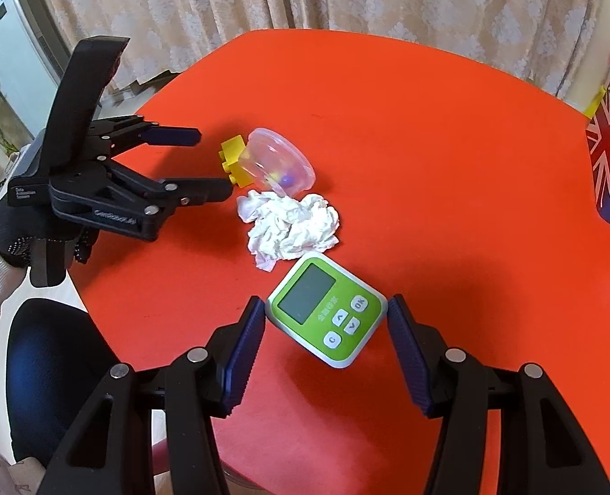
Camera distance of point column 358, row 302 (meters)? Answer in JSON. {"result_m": 0.117}
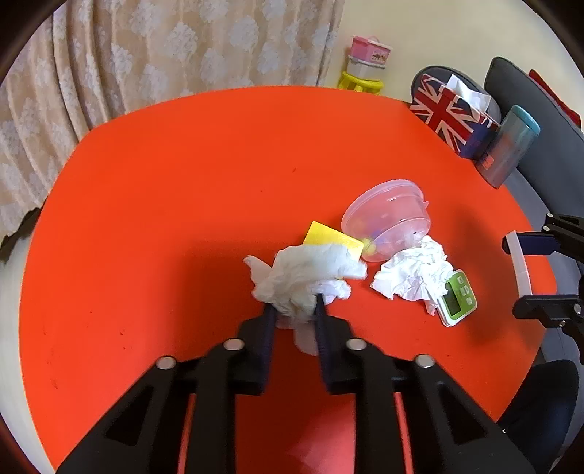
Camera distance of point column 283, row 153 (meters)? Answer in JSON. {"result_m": 0.208}
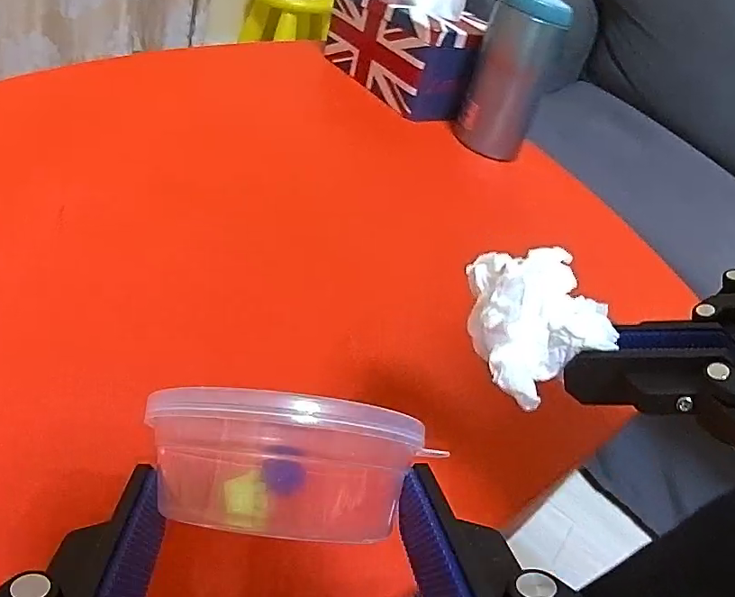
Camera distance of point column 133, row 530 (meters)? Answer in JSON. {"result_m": 0.085}
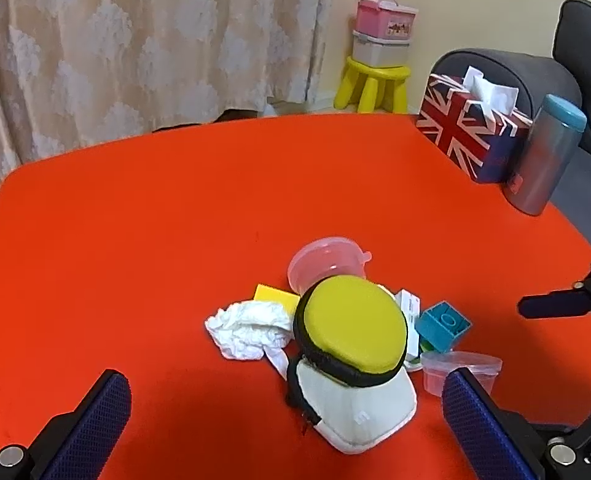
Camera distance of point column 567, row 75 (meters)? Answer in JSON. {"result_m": 0.753}
